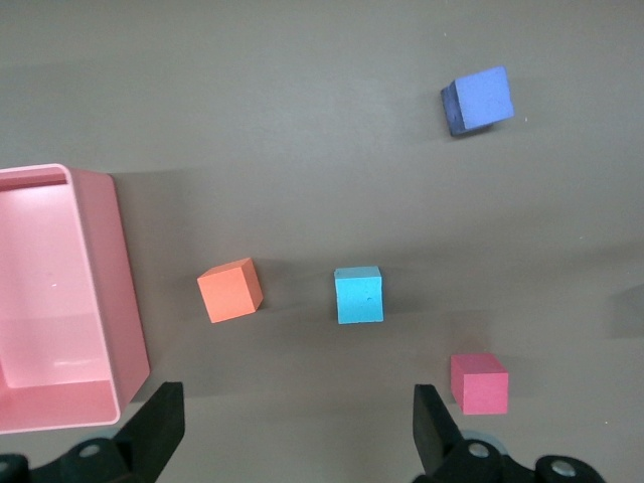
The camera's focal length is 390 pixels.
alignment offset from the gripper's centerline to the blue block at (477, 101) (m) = 0.185 to the right / 0.203 up
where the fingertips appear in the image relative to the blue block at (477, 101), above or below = below
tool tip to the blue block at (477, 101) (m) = 0.408
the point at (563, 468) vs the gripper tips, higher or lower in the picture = lower
